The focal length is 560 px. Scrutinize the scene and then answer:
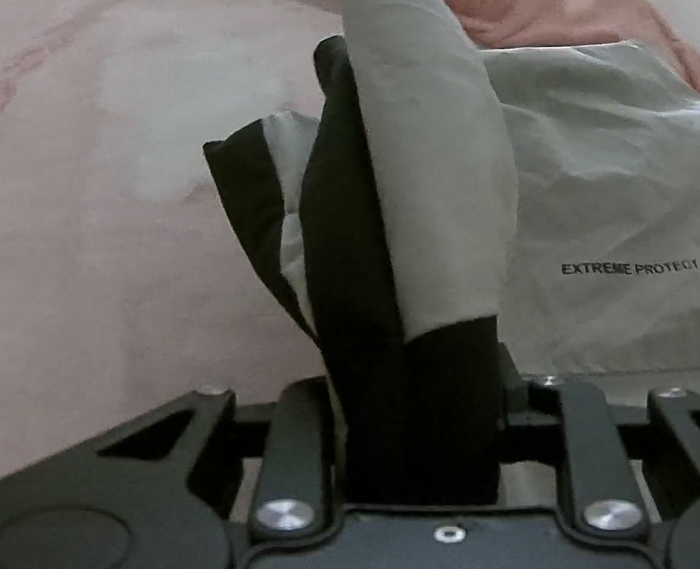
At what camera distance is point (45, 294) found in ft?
0.550

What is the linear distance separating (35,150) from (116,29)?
3.91 inches

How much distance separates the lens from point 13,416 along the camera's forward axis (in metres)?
0.141

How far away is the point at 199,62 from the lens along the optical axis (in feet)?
0.892

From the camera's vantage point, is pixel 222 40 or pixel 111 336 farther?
pixel 222 40

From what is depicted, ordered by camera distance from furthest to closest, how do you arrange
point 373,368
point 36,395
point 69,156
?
point 69,156 > point 36,395 > point 373,368

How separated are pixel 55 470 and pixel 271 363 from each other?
0.399ft

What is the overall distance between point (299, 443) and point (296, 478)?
0.033 ft

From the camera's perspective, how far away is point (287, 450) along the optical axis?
0.275ft

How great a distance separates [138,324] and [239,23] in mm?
220

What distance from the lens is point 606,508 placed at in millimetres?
62

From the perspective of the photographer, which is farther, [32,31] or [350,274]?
[32,31]

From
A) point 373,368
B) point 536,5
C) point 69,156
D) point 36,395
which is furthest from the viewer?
point 536,5

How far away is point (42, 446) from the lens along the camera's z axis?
141mm

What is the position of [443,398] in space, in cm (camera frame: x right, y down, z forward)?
(1.6, 2.0, 9.6)

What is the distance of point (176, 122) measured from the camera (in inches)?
9.41

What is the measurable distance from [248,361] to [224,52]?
7.28 inches

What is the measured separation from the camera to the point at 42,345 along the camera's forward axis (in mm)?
158

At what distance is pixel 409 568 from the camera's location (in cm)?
5.6

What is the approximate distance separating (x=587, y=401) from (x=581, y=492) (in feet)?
0.095

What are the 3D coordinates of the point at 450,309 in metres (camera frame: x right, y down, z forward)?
(0.017, 0.004, 0.095)

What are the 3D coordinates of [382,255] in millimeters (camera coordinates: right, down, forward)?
(6, -5, 99)

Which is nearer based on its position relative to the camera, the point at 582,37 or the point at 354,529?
the point at 354,529
